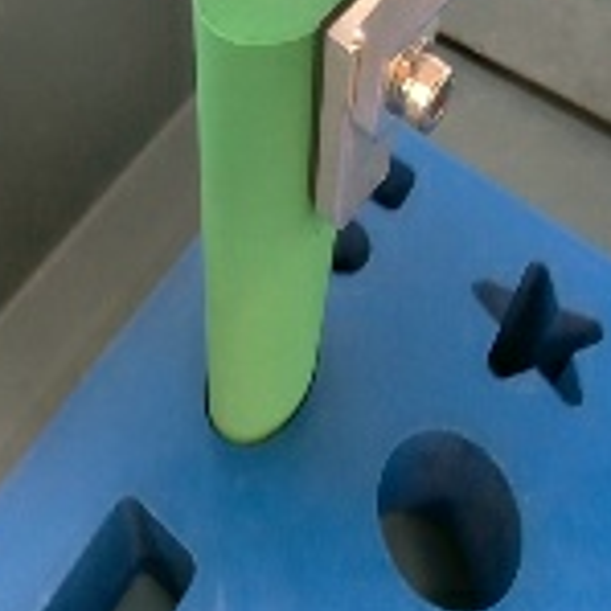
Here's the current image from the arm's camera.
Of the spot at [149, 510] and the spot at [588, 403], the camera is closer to the spot at [149, 510].
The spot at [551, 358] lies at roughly 0.242m from the camera.
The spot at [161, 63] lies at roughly 0.308m from the camera.
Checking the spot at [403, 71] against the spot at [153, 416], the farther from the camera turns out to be the spot at [153, 416].
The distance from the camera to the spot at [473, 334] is 0.220m.
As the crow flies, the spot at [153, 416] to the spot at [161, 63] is 0.164m.
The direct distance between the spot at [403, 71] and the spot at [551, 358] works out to 0.158m.
